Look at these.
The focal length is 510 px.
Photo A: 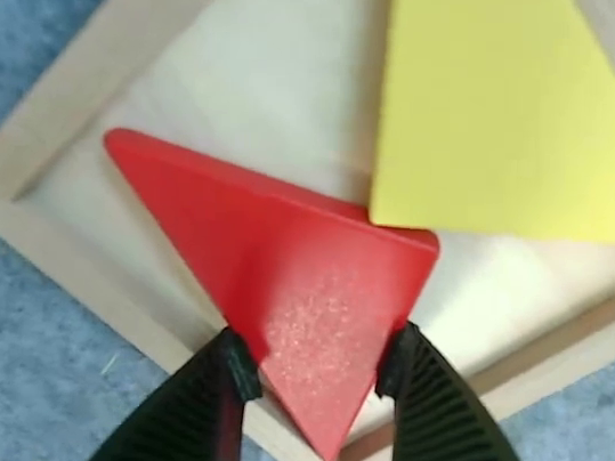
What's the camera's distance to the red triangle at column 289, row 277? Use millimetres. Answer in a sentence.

The red triangle at column 289, row 277 is at a depth of 113 millimeters.

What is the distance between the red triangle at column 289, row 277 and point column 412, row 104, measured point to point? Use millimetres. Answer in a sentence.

distance from the red triangle at column 289, row 277 to point column 412, row 104 is roughly 45 millimeters

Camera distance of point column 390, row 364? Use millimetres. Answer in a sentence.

Relative to the camera, point column 390, row 364 sits at a depth of 109 millimeters.

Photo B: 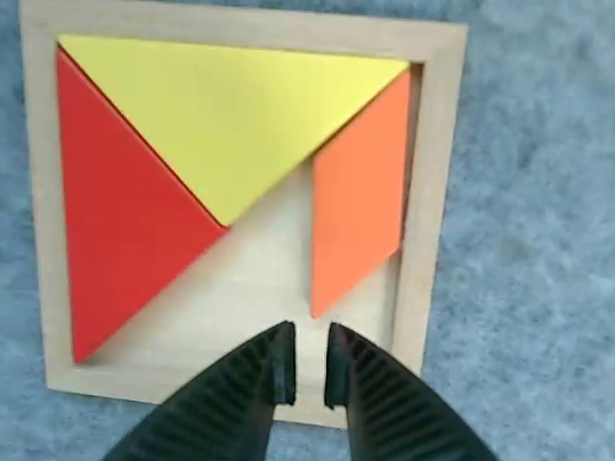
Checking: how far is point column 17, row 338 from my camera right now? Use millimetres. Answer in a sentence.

The estimated depth of point column 17, row 338 from the camera is 180 millimeters.

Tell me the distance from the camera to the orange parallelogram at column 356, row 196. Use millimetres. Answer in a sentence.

From the look of it, the orange parallelogram at column 356, row 196 is 144 millimeters from the camera.

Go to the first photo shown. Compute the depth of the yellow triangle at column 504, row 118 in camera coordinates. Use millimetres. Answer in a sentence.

Measured from the camera, the yellow triangle at column 504, row 118 is 94 millimeters away.

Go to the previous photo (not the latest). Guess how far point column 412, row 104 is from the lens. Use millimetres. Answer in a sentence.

The z-distance from the camera to point column 412, row 104 is 94 millimeters.

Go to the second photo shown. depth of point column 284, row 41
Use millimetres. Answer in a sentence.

Seen from the camera, point column 284, row 41 lies at a depth of 138 millimeters.

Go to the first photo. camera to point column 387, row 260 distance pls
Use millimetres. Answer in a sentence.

The camera's distance to point column 387, row 260 comes out to 108 millimeters.

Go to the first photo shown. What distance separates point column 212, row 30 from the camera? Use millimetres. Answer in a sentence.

Seen from the camera, point column 212, row 30 lies at a depth of 95 millimeters.

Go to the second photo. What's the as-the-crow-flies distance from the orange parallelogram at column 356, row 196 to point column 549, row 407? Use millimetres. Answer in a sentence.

In the real scene, the orange parallelogram at column 356, row 196 and point column 549, row 407 are separated by 91 millimeters, point to point.

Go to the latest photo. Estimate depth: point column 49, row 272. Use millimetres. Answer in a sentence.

In camera coordinates, point column 49, row 272 has a depth of 162 millimeters.

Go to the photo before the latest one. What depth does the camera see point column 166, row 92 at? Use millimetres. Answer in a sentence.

Point column 166, row 92 sits 101 millimeters from the camera.

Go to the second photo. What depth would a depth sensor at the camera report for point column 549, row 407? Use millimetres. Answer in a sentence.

From the look of it, point column 549, row 407 is 158 millimeters from the camera.

